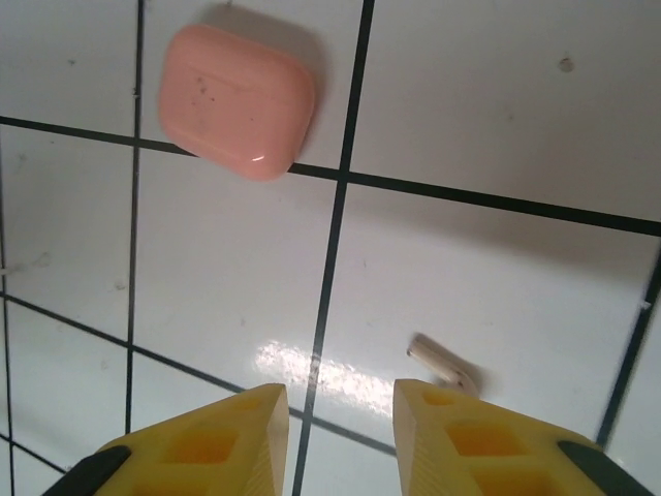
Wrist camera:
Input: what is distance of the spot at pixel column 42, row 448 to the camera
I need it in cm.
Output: approximately 24.9 cm
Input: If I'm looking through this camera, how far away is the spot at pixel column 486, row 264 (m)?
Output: approximately 0.133 m
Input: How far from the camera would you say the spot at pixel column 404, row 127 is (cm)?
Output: approximately 13.6 cm
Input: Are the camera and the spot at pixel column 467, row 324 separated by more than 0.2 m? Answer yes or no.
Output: no
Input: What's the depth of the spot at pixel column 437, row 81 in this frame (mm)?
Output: approximately 129 mm
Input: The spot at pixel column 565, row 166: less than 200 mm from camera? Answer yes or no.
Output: yes
